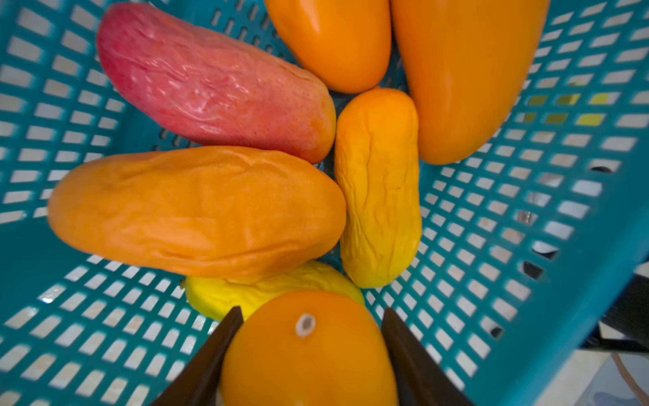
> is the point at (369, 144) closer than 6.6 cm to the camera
no
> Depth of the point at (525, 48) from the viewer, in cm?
I'd estimate 10.9 cm.
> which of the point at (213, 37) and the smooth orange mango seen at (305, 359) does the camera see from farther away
The point at (213, 37) sits farther back.
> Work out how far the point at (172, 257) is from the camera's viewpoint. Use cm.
Maybe 8.9 cm.
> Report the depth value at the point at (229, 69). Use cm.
About 9.7 cm.
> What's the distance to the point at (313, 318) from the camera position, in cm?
That's 6.6 cm.
